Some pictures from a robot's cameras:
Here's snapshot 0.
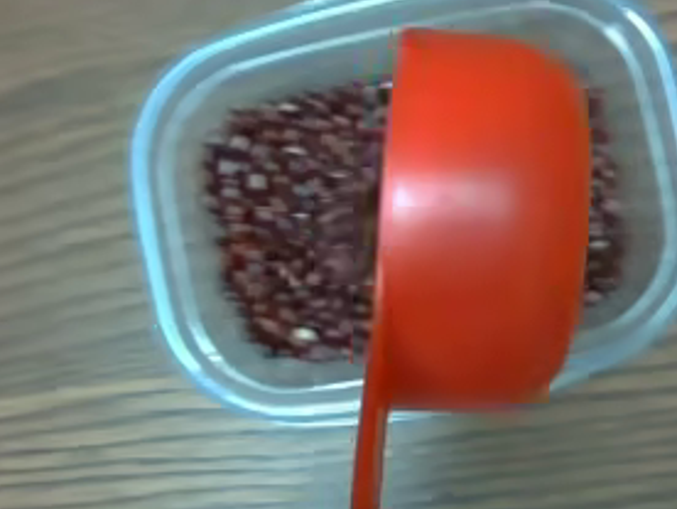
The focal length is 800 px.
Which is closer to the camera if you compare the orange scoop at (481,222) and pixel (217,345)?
The orange scoop at (481,222) is nearer the lens.
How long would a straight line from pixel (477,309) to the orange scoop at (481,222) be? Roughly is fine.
They're about 0.01 m apart.
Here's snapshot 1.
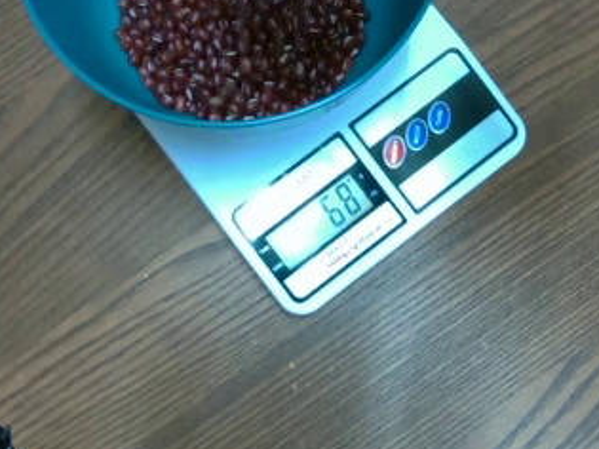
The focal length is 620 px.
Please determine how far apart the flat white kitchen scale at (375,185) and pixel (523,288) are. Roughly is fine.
~0.09 m
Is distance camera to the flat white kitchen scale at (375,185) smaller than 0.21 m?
no
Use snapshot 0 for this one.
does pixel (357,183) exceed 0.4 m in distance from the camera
no
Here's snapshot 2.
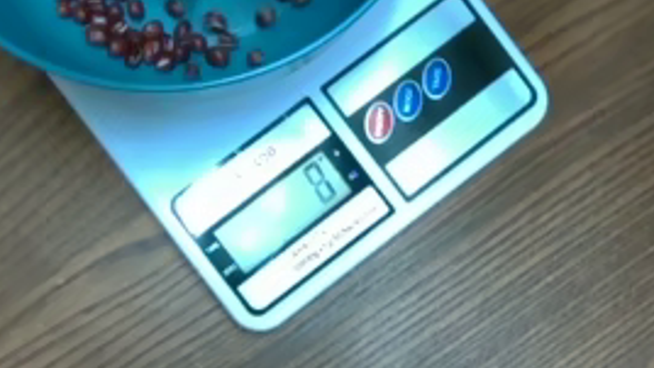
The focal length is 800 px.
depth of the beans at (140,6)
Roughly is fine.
Estimated at 0.30 m.
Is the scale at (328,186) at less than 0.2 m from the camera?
no
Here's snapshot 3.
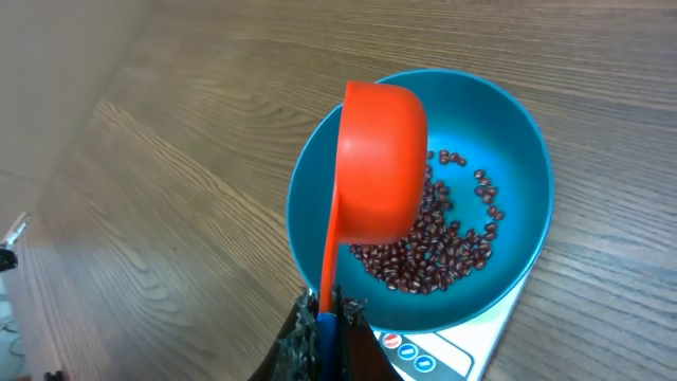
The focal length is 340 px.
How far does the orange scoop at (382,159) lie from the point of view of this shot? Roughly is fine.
Estimated at 0.11 m.
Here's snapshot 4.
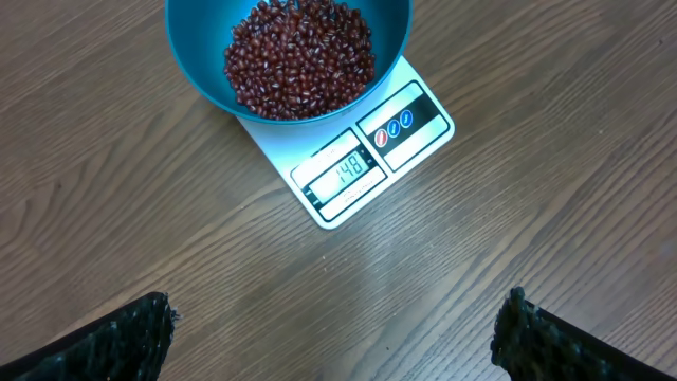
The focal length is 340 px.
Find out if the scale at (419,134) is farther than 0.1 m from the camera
yes
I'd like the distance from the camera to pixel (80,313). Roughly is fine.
Roughly 0.30 m from the viewpoint.
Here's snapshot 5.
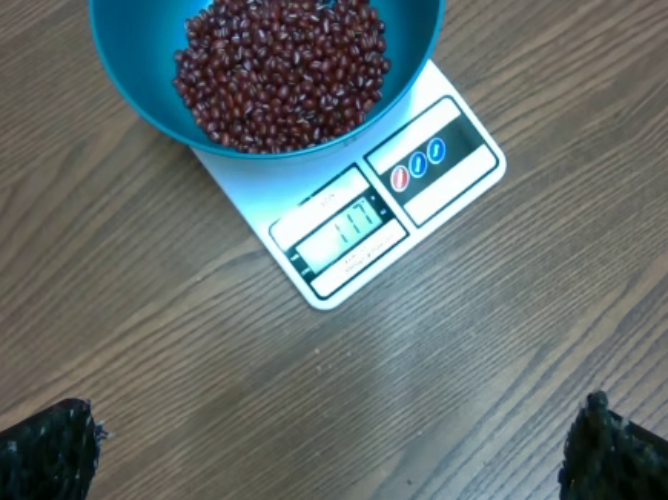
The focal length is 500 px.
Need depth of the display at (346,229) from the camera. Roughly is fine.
Estimated at 0.30 m.
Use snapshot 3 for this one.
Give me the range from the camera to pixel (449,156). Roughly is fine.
I'd estimate 0.26 m.
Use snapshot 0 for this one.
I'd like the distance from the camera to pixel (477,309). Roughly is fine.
Approximately 0.10 m.
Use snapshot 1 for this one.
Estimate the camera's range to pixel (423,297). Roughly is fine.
Roughly 0.31 m.
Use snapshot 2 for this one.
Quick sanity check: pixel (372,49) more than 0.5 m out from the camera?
no
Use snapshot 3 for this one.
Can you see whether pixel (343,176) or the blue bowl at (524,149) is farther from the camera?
The blue bowl at (524,149), I'd say.
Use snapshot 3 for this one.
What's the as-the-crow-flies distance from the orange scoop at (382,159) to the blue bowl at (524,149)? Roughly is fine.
I'd say 0.13 m.
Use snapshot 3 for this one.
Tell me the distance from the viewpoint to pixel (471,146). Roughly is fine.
Looks like 0.25 m.
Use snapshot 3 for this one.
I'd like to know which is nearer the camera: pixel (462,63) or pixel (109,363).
Closer: pixel (462,63)
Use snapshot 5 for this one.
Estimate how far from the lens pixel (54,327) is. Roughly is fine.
I'd estimate 0.32 m.
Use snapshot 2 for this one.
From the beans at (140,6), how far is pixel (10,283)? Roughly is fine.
0.12 m or so.
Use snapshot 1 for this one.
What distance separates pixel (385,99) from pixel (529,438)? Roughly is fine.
They're about 0.18 m apart.
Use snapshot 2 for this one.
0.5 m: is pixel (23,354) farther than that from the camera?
no
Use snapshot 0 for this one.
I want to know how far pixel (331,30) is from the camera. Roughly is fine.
0.23 m or so.
